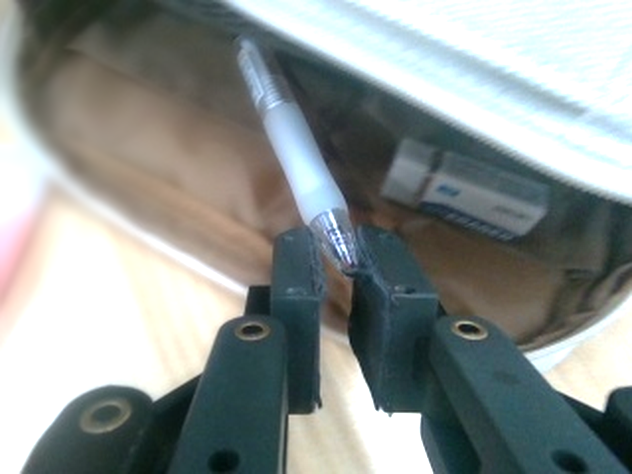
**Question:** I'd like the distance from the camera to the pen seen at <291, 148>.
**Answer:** ~11.1 centimeters

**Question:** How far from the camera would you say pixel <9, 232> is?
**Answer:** ~13.0 centimeters

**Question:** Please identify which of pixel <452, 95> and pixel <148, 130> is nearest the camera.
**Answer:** pixel <452, 95>

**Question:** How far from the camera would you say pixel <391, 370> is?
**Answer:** ~7.8 centimeters

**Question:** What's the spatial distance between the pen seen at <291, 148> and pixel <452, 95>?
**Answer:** ~4.4 centimeters

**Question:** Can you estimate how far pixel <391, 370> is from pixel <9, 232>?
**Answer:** ~12.5 centimeters

